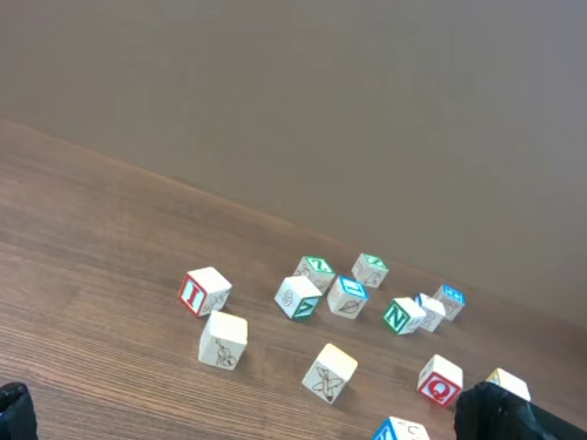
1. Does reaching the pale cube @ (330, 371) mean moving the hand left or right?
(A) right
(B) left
A
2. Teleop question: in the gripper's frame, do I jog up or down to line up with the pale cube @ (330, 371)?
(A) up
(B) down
B
